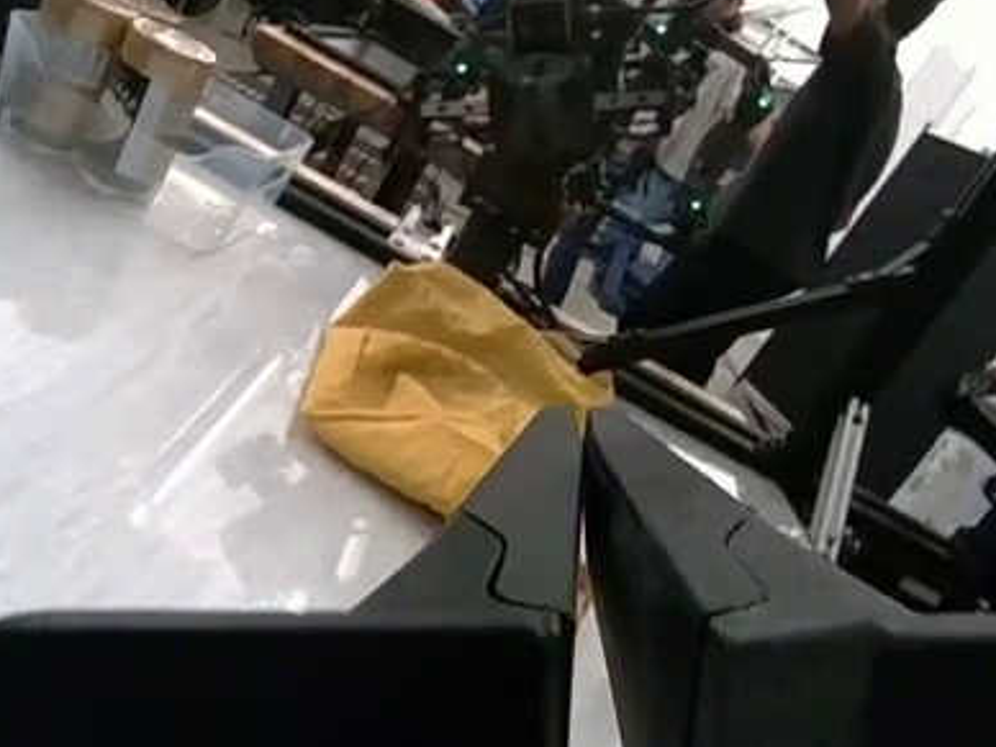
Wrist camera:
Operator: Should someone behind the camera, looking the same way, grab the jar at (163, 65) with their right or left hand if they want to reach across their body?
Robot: right
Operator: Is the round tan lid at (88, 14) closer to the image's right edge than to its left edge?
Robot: no
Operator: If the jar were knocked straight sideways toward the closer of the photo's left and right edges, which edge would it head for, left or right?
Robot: left
